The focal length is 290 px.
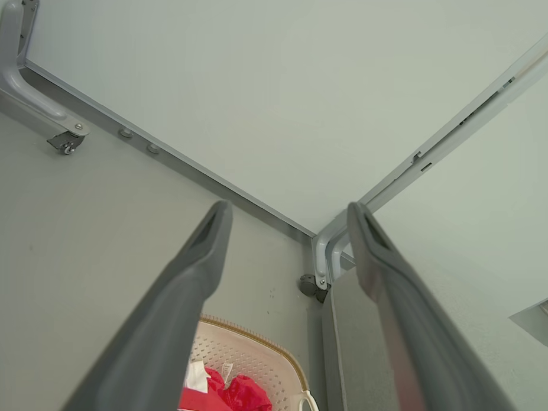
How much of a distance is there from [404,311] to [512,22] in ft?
2.762

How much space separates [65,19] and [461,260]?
1.383m

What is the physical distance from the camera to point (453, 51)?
2.077ft

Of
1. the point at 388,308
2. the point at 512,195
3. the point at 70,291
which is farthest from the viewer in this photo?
the point at 512,195

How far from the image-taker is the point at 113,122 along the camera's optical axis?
2.784 ft

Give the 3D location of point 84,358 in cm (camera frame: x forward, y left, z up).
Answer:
(46.7, 30.3, -24.6)

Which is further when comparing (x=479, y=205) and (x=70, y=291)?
(x=479, y=205)

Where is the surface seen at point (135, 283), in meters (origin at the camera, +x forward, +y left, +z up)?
(0.595, 0.280, -0.158)

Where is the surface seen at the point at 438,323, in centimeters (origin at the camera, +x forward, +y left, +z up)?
(6.2, -3.6, -2.6)

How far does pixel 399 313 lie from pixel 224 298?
2.218 feet

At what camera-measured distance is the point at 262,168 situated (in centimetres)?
84.1

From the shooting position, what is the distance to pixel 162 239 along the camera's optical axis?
0.700m

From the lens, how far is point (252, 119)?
751 mm

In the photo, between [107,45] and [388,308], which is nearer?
[388,308]

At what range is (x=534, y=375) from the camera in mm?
595

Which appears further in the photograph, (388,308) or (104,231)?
(104,231)

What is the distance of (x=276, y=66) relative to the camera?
0.669m

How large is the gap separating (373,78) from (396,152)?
0.733ft

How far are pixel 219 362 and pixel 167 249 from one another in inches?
11.17

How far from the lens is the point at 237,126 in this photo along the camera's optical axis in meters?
0.765

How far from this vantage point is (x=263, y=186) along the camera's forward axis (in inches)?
34.69

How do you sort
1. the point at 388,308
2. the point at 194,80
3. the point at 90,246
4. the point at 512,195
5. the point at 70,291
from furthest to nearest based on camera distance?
the point at 512,195 > the point at 194,80 > the point at 90,246 > the point at 70,291 > the point at 388,308

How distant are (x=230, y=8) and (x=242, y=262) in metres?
0.617
